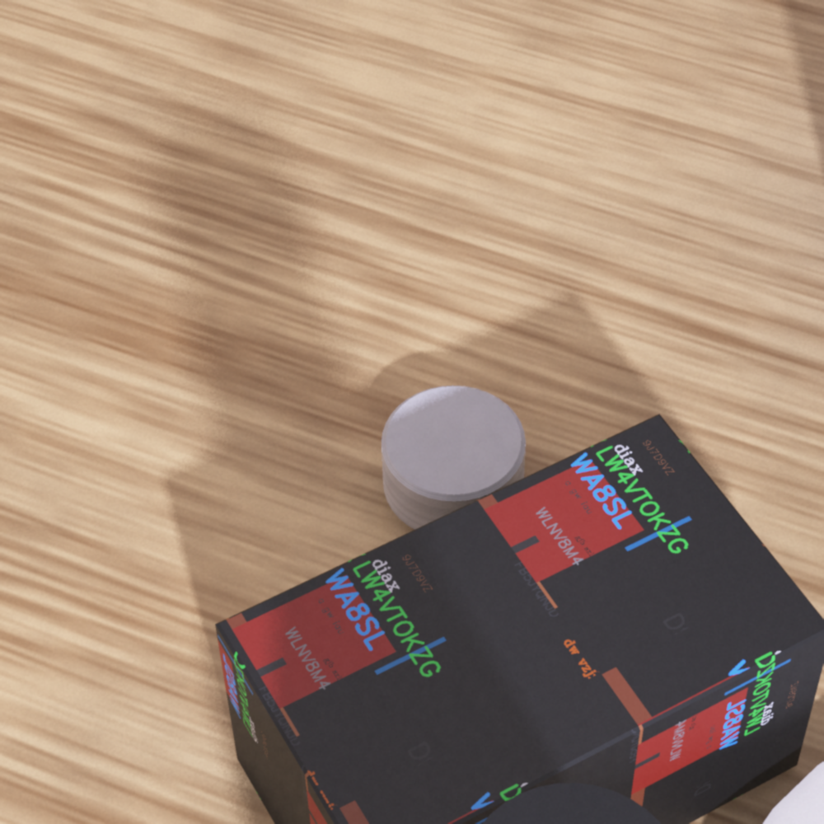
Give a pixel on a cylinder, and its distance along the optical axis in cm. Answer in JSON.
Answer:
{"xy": [449, 451], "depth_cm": 59.4}

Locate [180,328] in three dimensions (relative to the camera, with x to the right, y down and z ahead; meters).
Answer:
(-0.069, -0.025, 0.649)

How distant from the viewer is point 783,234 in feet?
2.192

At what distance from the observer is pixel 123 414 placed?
2.065 ft

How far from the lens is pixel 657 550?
0.518 metres

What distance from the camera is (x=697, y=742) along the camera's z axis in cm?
51.1

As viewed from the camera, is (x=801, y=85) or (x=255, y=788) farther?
(x=801, y=85)

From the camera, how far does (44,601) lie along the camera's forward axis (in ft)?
1.939

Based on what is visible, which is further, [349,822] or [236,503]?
[236,503]

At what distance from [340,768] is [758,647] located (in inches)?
3.95

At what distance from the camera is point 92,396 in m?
0.634

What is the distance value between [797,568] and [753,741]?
0.078m

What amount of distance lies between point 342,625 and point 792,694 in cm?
10.9

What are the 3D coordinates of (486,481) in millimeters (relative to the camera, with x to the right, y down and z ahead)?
(20, 19, 587)

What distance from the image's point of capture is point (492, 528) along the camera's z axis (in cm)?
52.2

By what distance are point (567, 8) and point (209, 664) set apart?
275 mm

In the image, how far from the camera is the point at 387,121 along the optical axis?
70.0 centimetres

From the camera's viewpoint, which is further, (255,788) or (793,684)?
(255,788)
